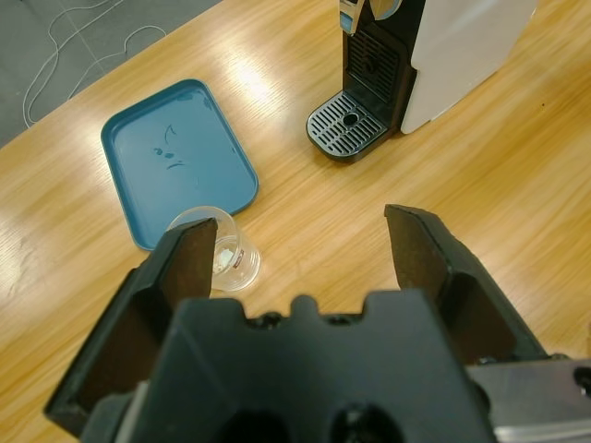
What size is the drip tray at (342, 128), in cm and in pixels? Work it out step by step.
Real span ≈ 7.6 cm
Opposite edges: (322, 151), (363, 107)
Span in pixels = √((363 − 322)² + (151 − 107)²) = 60 px
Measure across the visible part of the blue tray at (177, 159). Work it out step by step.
Real span ≈ 17.3 cm
Opposite edges: (116, 187), (234, 135)
Span in pixels = √((234 − 116)² + (187 − 135)²) = 129 px
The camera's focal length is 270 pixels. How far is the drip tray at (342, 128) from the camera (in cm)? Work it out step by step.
Distance from the camera = focal length × real span ÷ span in pixels = 270 × 7.6 ÷ 60 = 34.2 cm
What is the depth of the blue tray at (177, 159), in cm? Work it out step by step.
Distance from the camera = focal length × real span ÷ span in pixels = 270 × 17.3 ÷ 129 = 36.2 cm
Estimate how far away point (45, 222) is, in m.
0.37
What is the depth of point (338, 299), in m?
0.29
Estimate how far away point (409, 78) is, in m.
0.26
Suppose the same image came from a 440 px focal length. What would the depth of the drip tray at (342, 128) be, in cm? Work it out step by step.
Distance from the camera = focal length × real span ÷ span in pixels = 440 × 7.6 ÷ 60 = 55.7 cm
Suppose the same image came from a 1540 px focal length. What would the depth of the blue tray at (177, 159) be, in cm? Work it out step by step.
Distance from the camera = focal length × real span ÷ span in pixels = 1540 × 17.3 ÷ 129 = 206.5 cm
